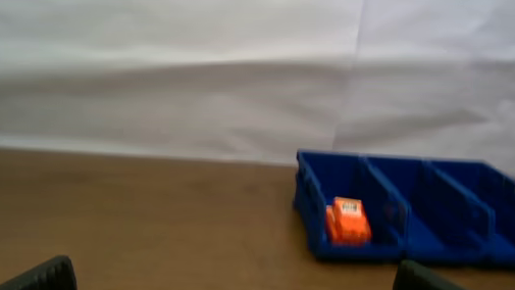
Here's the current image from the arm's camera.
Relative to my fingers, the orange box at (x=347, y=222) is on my right.
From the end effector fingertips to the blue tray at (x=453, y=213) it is 0.442 meters.
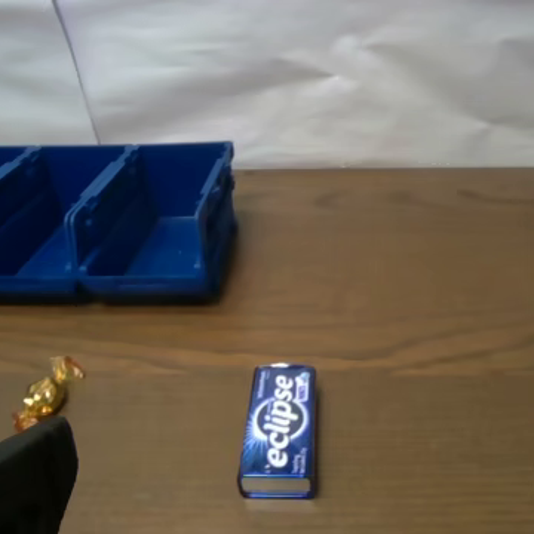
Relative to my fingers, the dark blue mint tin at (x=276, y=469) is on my left.
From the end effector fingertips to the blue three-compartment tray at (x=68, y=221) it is 0.320 meters.
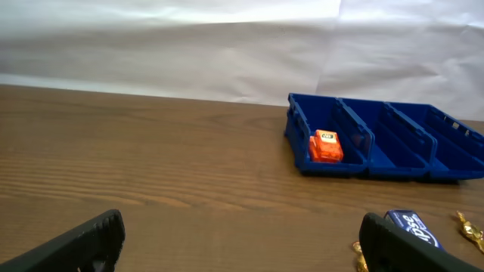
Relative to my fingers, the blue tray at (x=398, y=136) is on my right.
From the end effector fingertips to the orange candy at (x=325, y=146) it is 0.327 meters.
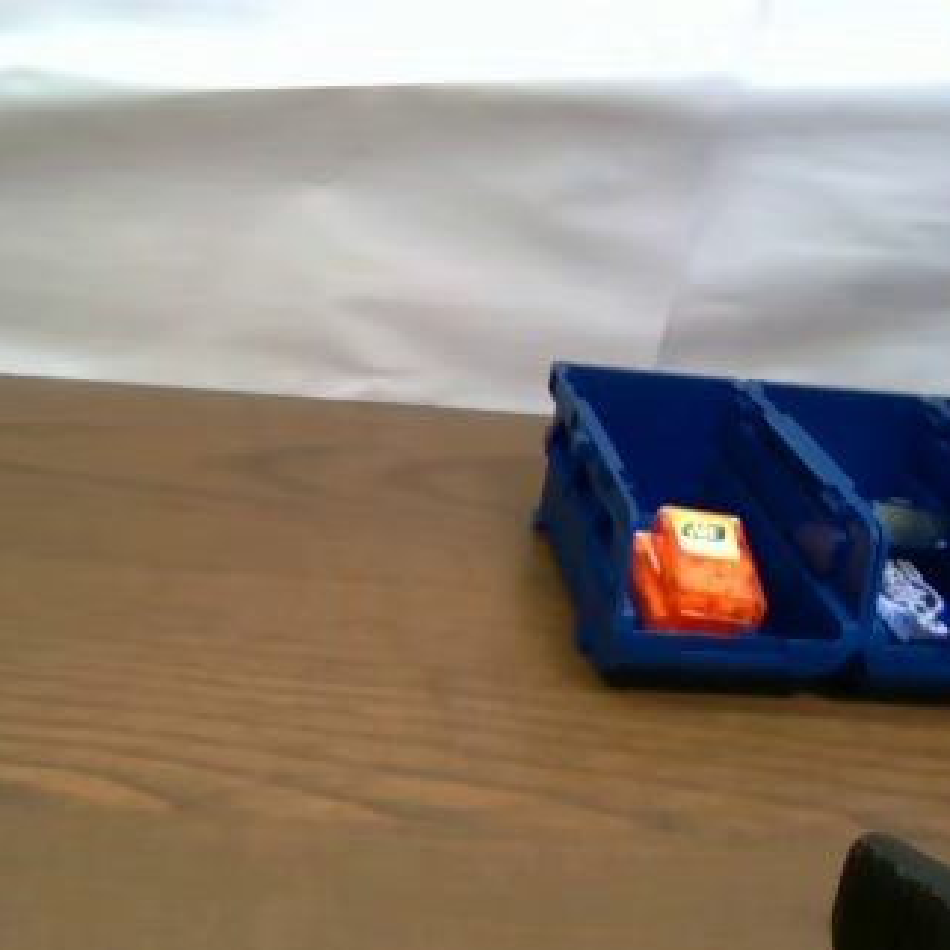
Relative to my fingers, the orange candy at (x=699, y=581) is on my right.
